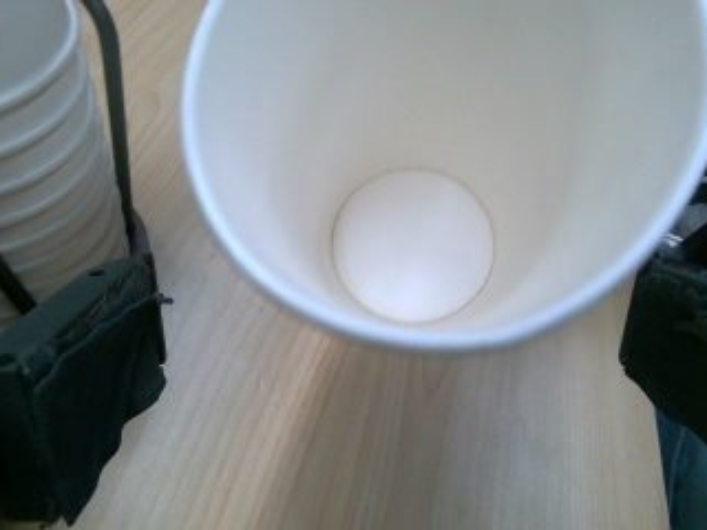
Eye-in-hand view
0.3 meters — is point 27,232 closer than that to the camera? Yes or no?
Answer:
yes
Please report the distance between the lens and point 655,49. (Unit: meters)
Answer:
approx. 0.076 meters
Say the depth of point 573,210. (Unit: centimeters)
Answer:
approx. 10.0 centimeters
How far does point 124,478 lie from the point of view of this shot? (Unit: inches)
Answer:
approx. 7.4 inches
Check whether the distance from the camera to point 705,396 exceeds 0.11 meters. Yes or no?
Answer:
no
